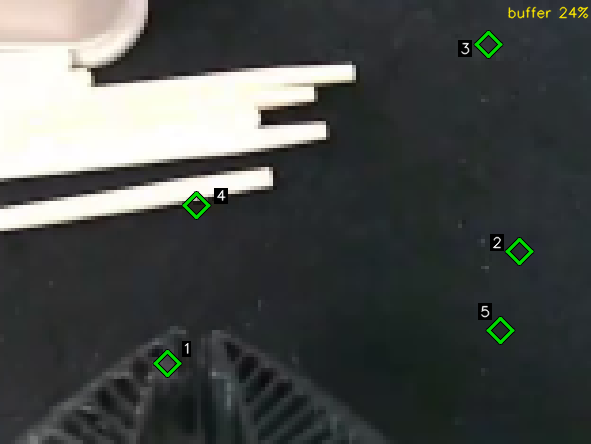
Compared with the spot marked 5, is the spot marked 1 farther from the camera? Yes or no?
No
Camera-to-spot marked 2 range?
19.5 centimetres
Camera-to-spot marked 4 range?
19.5 centimetres
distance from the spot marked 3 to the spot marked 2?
6.2 centimetres
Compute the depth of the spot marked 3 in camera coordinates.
21.6 centimetres
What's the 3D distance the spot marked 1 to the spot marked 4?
7.6 centimetres
